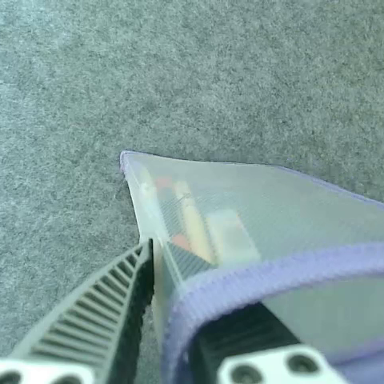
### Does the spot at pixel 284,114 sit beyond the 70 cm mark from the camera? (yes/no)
No.

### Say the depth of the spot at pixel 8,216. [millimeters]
253 mm.

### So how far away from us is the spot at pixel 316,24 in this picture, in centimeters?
33.2 cm.

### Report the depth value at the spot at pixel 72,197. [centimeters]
26.6 cm.

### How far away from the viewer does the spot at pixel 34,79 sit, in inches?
10.3 in.

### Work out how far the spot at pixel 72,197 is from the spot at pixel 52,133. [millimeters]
50 mm.

